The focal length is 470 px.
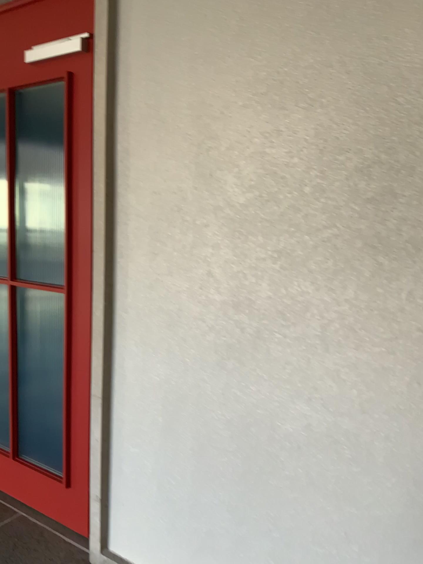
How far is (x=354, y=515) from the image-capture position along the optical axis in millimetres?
1374

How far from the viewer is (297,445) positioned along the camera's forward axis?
4.77 ft

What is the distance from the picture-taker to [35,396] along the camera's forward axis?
2469mm

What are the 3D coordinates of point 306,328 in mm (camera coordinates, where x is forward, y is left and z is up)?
(1412, -280, -143)

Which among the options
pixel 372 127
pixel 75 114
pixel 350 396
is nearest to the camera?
pixel 372 127

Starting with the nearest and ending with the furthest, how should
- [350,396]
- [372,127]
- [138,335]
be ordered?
[372,127], [350,396], [138,335]

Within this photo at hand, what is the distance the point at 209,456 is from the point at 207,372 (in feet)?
0.97

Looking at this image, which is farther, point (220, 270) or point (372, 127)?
point (220, 270)

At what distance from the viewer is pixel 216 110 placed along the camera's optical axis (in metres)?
1.52

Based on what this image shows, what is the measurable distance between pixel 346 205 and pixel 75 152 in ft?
3.83

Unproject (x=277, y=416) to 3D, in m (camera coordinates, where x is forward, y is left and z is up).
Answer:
(1.49, -0.20, -0.43)

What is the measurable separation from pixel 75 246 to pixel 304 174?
3.43 feet

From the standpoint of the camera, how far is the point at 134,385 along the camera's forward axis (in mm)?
1814

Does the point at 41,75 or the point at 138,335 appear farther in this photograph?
the point at 41,75

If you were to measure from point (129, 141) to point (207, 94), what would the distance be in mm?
356

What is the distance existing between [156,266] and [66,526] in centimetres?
134

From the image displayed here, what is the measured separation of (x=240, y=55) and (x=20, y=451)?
2.26 metres

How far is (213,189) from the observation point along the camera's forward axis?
1.55 meters

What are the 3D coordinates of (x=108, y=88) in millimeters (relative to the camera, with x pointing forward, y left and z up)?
(1726, 381, 701)

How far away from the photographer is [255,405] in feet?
5.00

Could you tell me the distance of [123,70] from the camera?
171 centimetres

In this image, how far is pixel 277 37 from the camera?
1.39m

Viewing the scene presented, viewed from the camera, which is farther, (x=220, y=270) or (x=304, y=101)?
(x=220, y=270)
